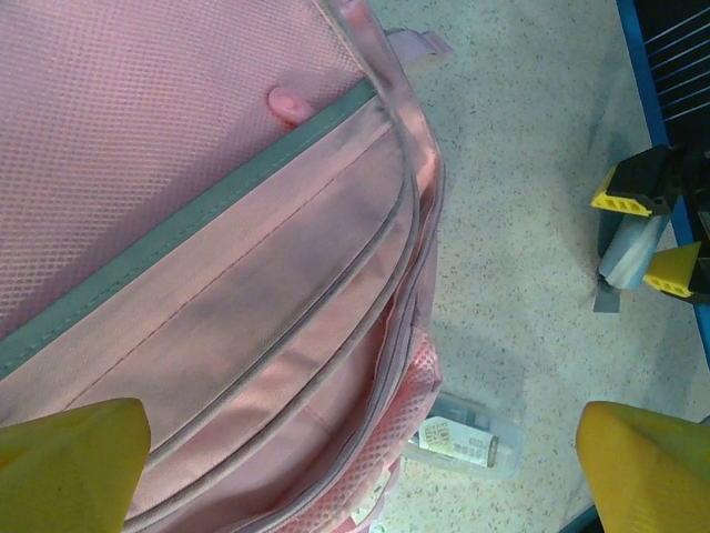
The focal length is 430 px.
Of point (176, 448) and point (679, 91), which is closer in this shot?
point (176, 448)

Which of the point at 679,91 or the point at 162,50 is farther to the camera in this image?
the point at 679,91

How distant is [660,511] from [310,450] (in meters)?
0.14

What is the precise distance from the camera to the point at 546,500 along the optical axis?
0.34 meters

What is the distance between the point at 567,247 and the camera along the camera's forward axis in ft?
1.35

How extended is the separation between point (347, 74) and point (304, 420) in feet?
0.51

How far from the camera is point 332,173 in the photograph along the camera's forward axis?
0.585 ft

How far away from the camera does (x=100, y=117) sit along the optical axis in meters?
0.14

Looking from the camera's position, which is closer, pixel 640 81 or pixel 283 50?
pixel 283 50

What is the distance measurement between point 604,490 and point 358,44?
0.24m

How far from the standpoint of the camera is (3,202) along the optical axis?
0.13 meters

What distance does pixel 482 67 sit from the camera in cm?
39.1

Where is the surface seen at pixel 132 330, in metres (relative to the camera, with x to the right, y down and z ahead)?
(-0.072, 0.021, 0.138)

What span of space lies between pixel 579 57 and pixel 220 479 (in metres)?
0.54

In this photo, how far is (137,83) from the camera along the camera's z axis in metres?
0.15

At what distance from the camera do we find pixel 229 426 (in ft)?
0.53

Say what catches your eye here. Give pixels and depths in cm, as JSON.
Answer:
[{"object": "label", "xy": [466, 440], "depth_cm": 29.0}]

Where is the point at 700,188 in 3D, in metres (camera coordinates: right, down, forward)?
(0.273, -0.061, 0.337)
